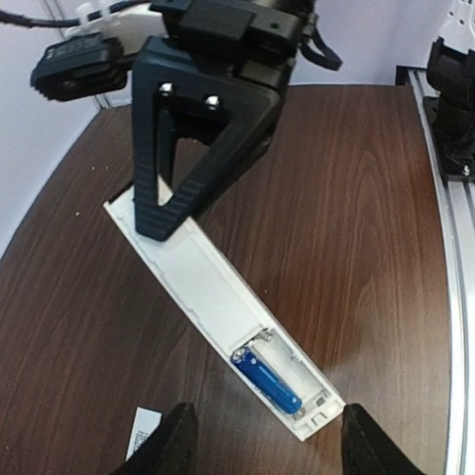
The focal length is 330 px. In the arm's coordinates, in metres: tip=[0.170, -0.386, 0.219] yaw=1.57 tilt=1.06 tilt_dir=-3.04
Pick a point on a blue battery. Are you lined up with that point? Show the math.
Blue battery: pixel (253, 368)
Spot straight below the gripper: (295, 433)
Gap right in the image: about -0.015 m
Gap up in the image: about 0.029 m
Image right, in the arm's axes = (cos(yaw), sin(yaw)) = (cos(1.57), sin(1.57)) = (0.001, 1.000)
Image up, in the arm's axes = (-sin(yaw), cos(yaw)) = (-1.000, 0.001)
Move = gap right * image right + gap up * image up = -0.015 * (0.001, 1.000) + 0.029 * (-1.000, 0.001) = (-0.029, -0.015) m
New position = tip + move = (0.170, -0.386) + (-0.029, -0.015) = (0.141, -0.401) m
Distance to move = sqrt((-0.029)^2 + (-0.015)^2) = 0.033 m
Lined up (within 0.02 m)? 0.033 >= 0.02, so no
